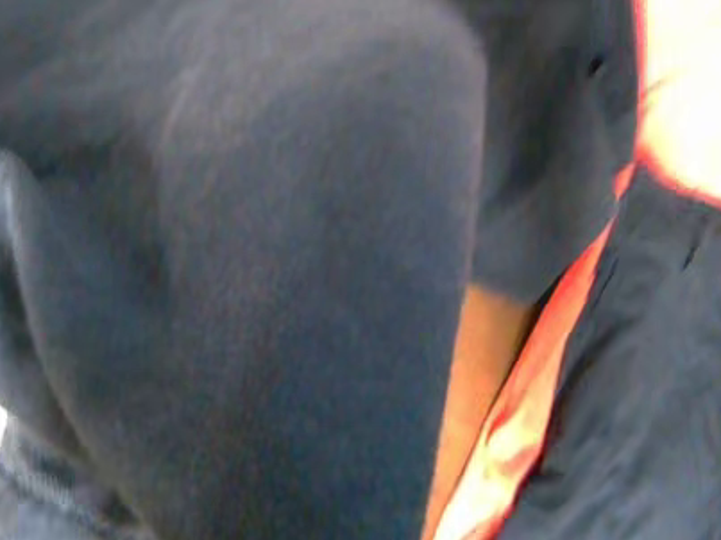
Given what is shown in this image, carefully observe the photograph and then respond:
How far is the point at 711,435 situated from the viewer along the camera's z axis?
468 mm

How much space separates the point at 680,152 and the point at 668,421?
19.5 cm

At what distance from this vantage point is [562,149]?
372 mm

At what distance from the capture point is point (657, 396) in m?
0.45

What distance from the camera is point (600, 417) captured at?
0.41 metres

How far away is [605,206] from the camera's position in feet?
1.25

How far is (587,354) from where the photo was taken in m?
0.41

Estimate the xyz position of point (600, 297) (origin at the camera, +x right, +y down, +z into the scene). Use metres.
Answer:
(0.159, 0.018, 0.408)

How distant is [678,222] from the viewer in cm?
43.0

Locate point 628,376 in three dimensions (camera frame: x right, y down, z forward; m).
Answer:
(0.183, 0.073, 0.422)

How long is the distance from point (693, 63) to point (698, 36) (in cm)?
1.8

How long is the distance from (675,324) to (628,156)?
13.2 centimetres

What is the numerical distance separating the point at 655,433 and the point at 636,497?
4.9 cm

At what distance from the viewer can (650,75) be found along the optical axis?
40.3cm

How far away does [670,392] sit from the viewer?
45.0 centimetres

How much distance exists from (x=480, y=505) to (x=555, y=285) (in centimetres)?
16.3

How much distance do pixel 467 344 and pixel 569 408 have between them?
0.08m

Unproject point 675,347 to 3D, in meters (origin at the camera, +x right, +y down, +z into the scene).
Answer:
(0.224, 0.055, 0.442)
